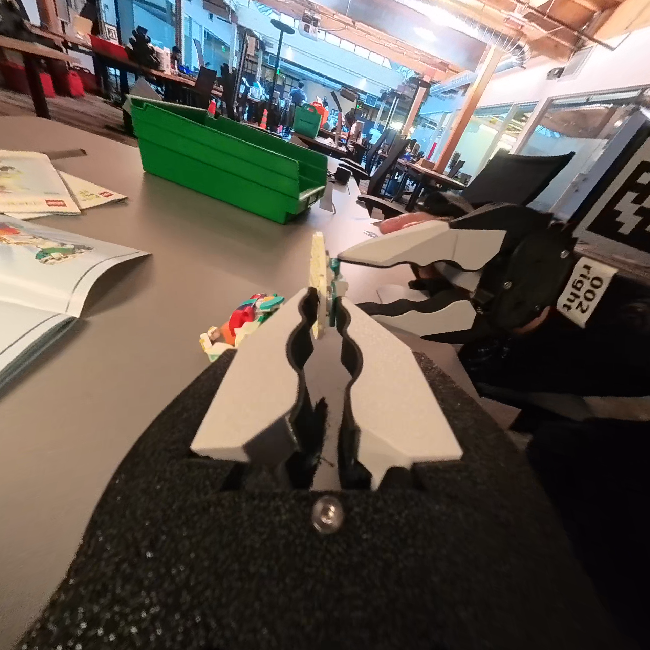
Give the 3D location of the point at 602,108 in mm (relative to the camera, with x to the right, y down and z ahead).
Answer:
(4022, -3137, 3958)

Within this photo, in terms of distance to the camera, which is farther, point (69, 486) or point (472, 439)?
point (69, 486)

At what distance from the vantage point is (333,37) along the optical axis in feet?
16.385

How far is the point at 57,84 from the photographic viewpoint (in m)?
3.952

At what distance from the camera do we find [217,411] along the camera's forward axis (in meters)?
0.073

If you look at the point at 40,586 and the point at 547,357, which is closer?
the point at 40,586

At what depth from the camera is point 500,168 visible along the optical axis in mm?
904

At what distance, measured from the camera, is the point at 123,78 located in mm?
3457

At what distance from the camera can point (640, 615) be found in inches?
6.67

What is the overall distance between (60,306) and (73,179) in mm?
284

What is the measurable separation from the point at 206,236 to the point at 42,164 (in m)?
0.228

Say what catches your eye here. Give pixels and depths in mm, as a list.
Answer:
- round cream plate (318, 257): 141 mm
- small multicoloured brick model (246, 320): 204 mm
- grey table (175, 246): 314 mm
- green bin (225, 169): 436 mm

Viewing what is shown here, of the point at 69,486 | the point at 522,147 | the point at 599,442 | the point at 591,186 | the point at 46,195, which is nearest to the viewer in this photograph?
the point at 69,486

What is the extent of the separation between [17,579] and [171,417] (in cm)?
10.4

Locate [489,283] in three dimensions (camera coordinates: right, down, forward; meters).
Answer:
(0.115, -0.029, 0.191)

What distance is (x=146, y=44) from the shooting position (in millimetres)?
3112

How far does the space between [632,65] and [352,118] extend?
3622 mm

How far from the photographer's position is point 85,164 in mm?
423
